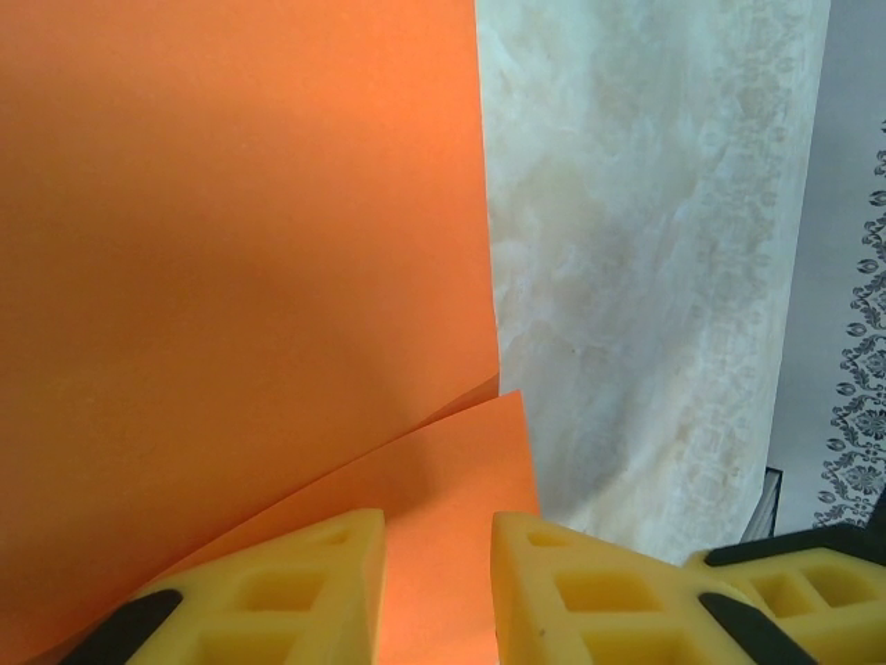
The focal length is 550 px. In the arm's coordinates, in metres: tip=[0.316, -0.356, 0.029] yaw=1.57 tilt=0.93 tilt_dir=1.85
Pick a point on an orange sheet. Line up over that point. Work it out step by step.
Orange sheet: at (247, 294)
Where the gripper would land: (391, 514)
Gap right in the picture: about -0.026 m
Gap up in the picture: about 0.044 m
Picture right, in the arm's axes = (cos(yaw), sin(yaw)) = (cos(1.57), sin(1.57)) = (0.001, 1.000)
Picture up, in the arm's axes = (-sin(yaw), cos(yaw)) = (-1.000, 0.001)
Move = gap right * picture right + gap up * picture up = -0.026 * (0.001, 1.000) + 0.044 * (-1.000, 0.001) = (-0.044, -0.026) m
Goal = tip + move = (0.316, -0.356) + (-0.044, -0.026) = (0.272, -0.382) m
Distance to move = sqrt((-0.044)^2 + (-0.026)^2) = 0.051 m
Lined up before moving (within 0.02 m)? 0.051 >= 0.02, so no
